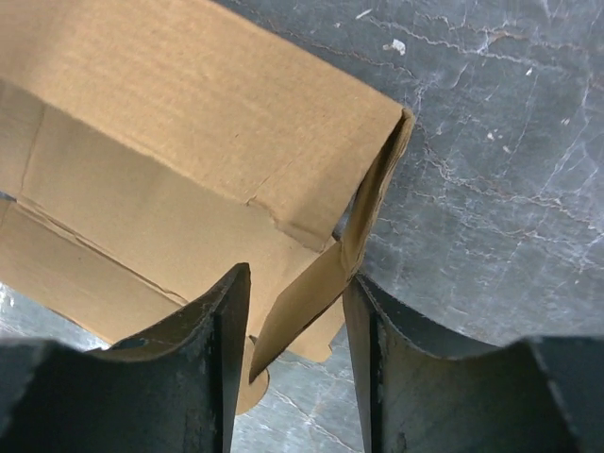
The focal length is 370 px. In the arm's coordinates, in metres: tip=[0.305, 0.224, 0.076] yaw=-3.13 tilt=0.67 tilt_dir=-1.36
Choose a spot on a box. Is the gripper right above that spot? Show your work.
Box: pixel (179, 145)
Where the gripper would land: (312, 234)
Error right in the image ≈ -0.028 m
Error up in the image ≈ 0.050 m
Image right, in the arm's axes = (cos(yaw), sin(yaw)) = (cos(-3.13), sin(-3.13)) = (-1.000, -0.012)
Image up, in the arm's axes = (-sin(yaw), cos(yaw)) = (0.012, -1.000)
Move = error right × image right + error up × image up = -0.028 × (-1.000, -0.012) + 0.050 × (0.012, -1.000) = (0.029, -0.050) m
Target = tip + move = (0.305, 0.224) + (0.029, -0.050) = (0.334, 0.174) m
Length of the move = √(0.029² + (-0.050)²) = 0.058 m
Lined up (within 0.02 m)? 0.058 ≥ 0.02, so no
